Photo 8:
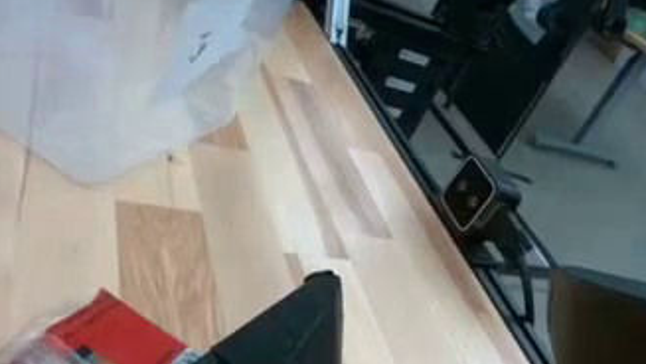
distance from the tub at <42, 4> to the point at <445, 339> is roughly 28 cm
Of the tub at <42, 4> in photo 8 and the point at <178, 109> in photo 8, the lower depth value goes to the tub at <42, 4> in photo 8.
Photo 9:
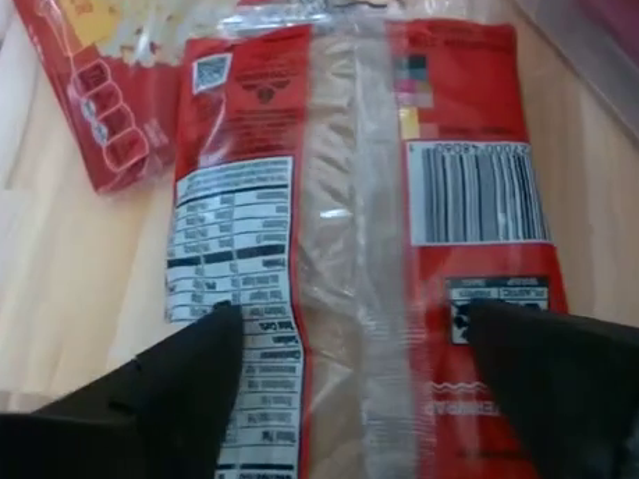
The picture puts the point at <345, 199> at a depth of 11 cm.
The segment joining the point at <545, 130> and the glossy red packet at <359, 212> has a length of 6 cm.
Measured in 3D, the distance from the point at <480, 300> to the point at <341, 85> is 7 cm.
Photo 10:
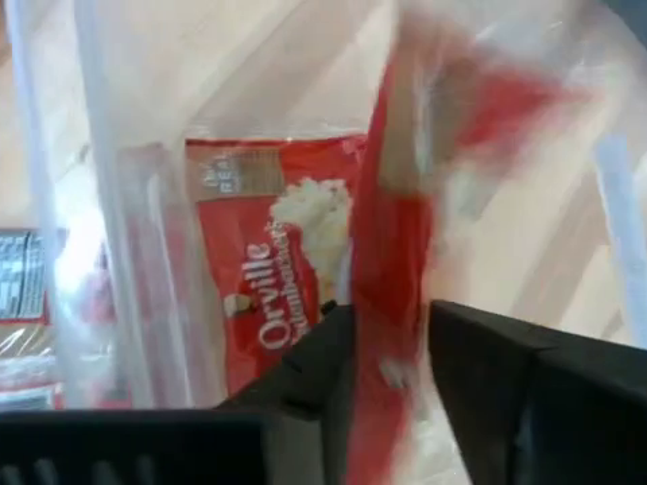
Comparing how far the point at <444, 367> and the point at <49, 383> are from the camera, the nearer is the point at <444, 367>.
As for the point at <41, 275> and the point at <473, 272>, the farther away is the point at <473, 272>.
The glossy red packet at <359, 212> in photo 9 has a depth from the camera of 11 cm.
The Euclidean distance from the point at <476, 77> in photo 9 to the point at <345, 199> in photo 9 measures 5 cm.
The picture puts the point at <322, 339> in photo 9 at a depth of 11 cm.
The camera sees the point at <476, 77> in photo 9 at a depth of 12 cm.
